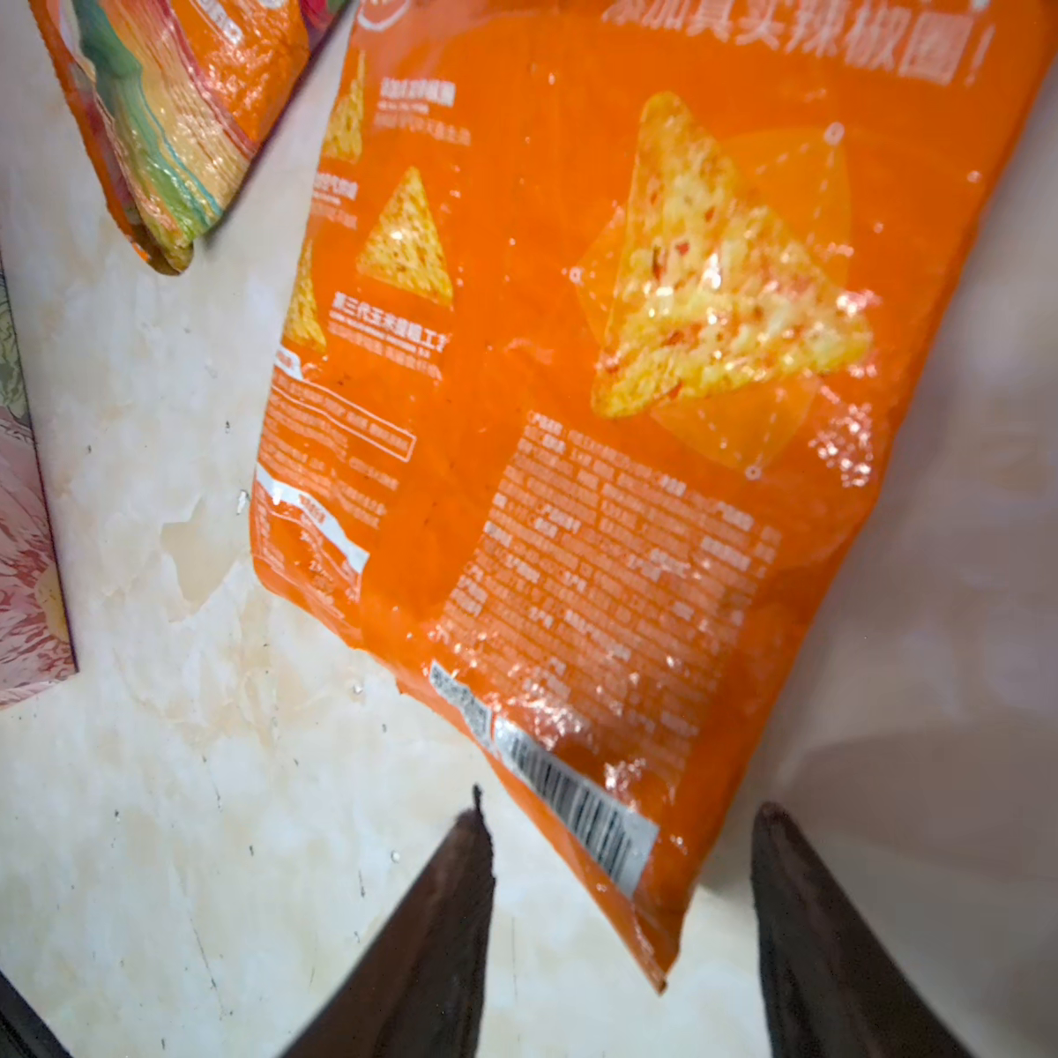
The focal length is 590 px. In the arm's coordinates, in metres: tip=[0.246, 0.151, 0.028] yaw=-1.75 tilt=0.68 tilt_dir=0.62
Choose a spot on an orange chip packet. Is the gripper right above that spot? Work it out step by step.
Orange chip packet: pixel (644, 222)
Going straight down, the gripper lands at: (610, 840)
Offset right in the image ≈ 0.009 m
Offset up in the image ≈ 0.088 m
Image right, in the arm's axes = (cos(yaw), sin(yaw)) = (cos(-1.75), sin(-1.75)) = (-0.178, -0.984)
Image up, in the arm's axes = (-sin(yaw), cos(yaw)) = (0.984, -0.178)
Move = offset right × image right + offset up × image up = 0.009 × (-0.178, -0.984) + 0.088 × (0.984, -0.178) = (0.085, -0.025) m
Target = tip + move = (0.246, 0.151) + (0.085, -0.025) = (0.331, 0.126) m
Distance to move = √(0.085² + (-0.025)²) = 0.089 m
Lined up (within 0.02 m)? 0.089 ≥ 0.02, so no
